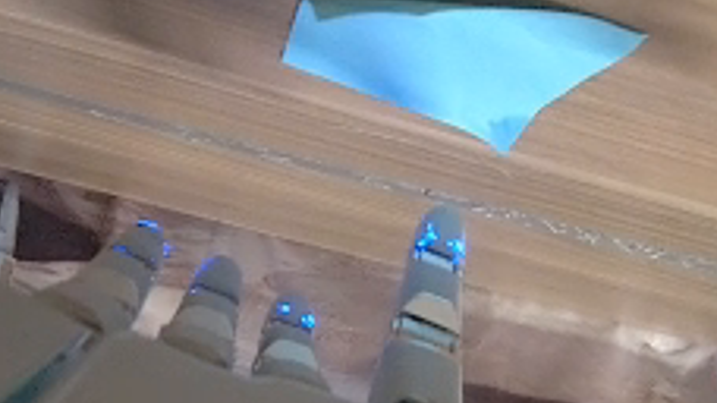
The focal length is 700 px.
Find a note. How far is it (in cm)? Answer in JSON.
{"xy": [460, 58], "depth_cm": 18.0}
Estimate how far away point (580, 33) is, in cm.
15.7
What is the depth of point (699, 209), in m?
0.262
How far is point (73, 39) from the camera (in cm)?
24.0
